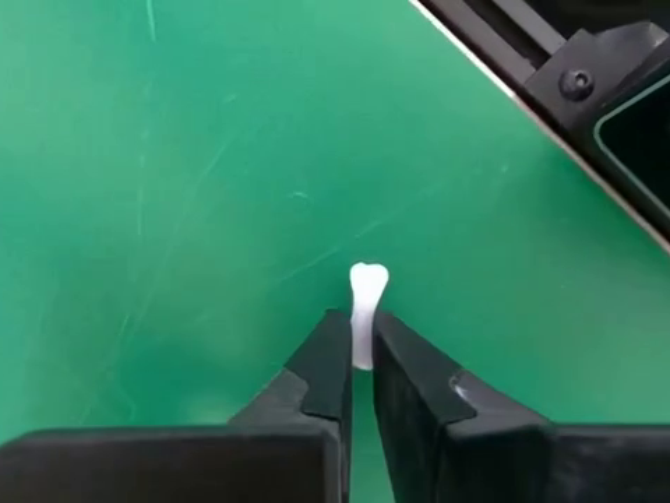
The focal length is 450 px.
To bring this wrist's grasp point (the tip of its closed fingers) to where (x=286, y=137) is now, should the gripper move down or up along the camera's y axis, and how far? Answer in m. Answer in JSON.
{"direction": "up", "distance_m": 0.050}

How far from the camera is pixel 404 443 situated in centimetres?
7.4

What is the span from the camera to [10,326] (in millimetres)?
108

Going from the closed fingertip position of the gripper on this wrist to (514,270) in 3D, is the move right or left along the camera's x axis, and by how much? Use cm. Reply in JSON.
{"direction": "right", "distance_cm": 4.0}

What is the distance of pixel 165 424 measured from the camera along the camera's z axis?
0.354 feet

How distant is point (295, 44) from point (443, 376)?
94 mm

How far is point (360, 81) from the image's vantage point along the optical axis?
0.121 m

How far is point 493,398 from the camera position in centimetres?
6.5

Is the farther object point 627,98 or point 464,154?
point 464,154

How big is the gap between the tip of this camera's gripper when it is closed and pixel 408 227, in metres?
0.030

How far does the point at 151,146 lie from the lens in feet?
0.378

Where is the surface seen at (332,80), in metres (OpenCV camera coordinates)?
(-0.001, -0.045, 0.120)

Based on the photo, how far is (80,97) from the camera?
0.379ft

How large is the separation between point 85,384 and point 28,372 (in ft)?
0.047

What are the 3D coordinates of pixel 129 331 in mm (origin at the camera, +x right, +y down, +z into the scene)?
(-51, 20, 110)

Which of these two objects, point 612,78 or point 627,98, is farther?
point 612,78

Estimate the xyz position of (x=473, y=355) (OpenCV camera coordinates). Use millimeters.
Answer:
(35, 26, 114)

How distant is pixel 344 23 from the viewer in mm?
122

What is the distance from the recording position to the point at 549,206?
120 mm

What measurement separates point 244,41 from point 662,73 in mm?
95

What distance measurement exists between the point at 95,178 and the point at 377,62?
0.262 ft

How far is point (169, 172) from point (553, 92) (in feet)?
0.339

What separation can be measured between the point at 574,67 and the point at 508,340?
0.074 meters

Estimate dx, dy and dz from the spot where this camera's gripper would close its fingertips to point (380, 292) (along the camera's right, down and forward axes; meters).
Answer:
(0.005, -0.010, 0.004)
